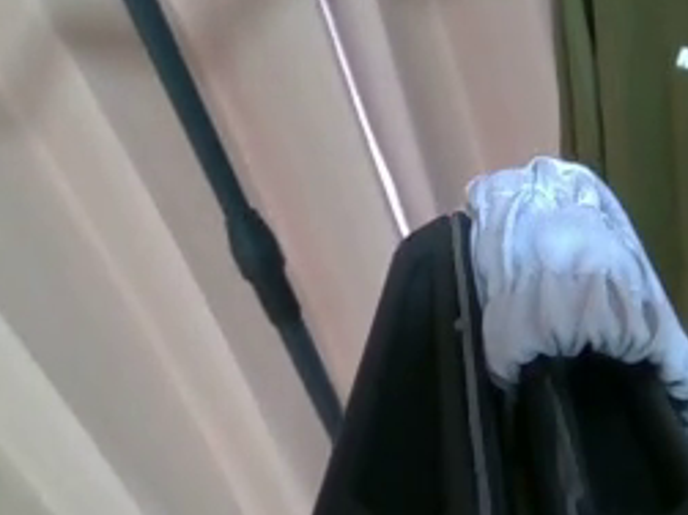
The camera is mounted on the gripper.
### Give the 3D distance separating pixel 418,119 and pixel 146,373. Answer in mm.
402 millimetres

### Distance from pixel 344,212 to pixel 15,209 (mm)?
297 millimetres

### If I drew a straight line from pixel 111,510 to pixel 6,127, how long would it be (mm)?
458 millimetres

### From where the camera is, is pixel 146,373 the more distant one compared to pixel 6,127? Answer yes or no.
Yes

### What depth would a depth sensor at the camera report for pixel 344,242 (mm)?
910 millimetres

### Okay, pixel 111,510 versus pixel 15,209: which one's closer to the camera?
Pixel 15,209

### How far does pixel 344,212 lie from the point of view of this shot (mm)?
882 millimetres

